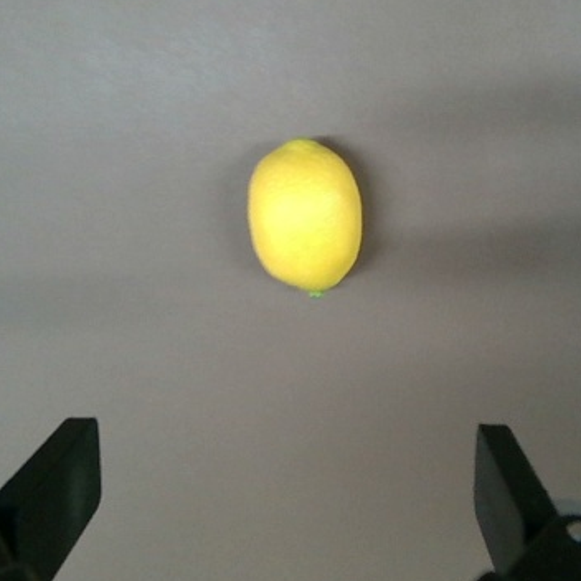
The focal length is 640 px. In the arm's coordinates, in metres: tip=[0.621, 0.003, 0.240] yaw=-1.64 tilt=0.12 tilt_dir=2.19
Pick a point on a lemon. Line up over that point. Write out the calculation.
Lemon: at (302, 197)
Spot straight below the gripper: (342, 266)
Offset right in the picture ≈ -0.020 m
Offset up in the picture ≈ 0.041 m
Picture right, in the arm's axes = (cos(yaw), sin(yaw)) = (cos(-1.64), sin(-1.64)) = (-0.069, -0.998)
Picture up, in the arm's axes = (-sin(yaw), cos(yaw)) = (0.998, -0.069)
Move = offset right * picture right + offset up * picture up = -0.020 * (-0.069, -0.998) + 0.041 * (0.998, -0.069) = (0.042, 0.017) m
Goal = tip + move = (0.621, 0.003) + (0.042, 0.017) = (0.663, 0.020) m
Distance to move = sqrt(0.042^2 + 0.017^2) = 0.045 m
Lined up before moving (within 0.02 m)? 0.045 >= 0.02, so no
